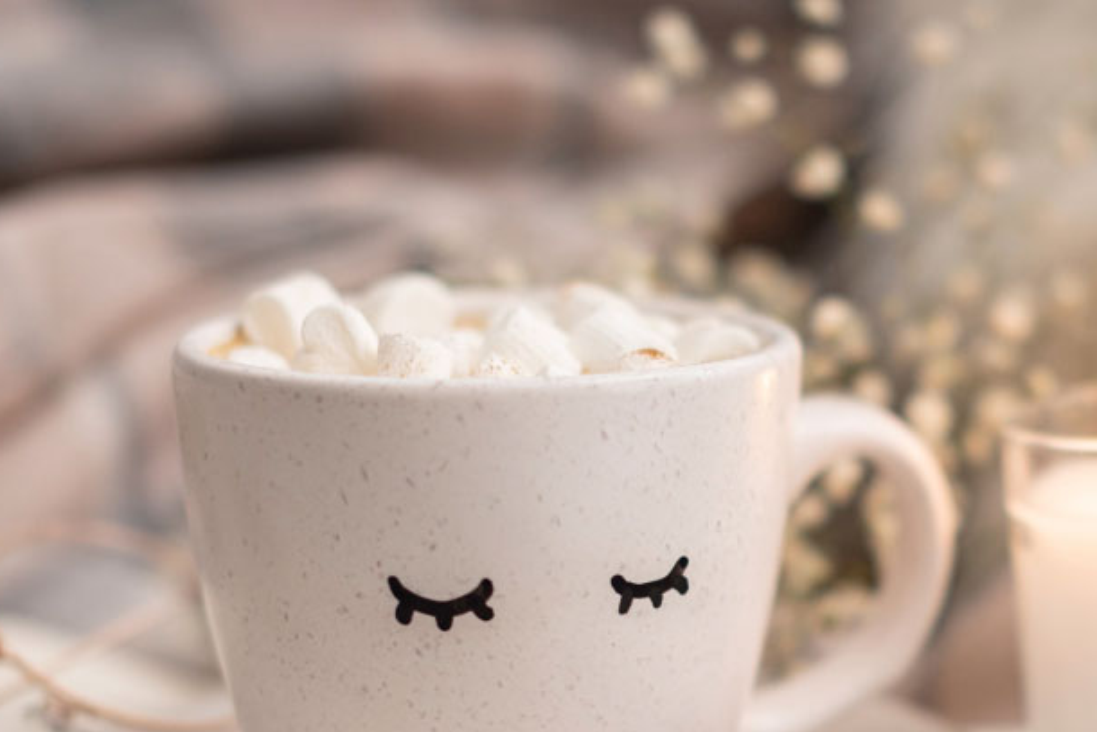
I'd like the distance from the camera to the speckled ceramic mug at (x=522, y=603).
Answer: approximately 15.2 in
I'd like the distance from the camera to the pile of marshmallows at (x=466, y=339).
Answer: approximately 15.9 in
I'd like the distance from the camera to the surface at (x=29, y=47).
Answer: approximately 22.8 in
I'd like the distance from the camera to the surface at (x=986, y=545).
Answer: approximately 22.5 in
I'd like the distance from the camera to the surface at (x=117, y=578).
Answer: approximately 22.1 in
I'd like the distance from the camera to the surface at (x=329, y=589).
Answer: approximately 15.3 in
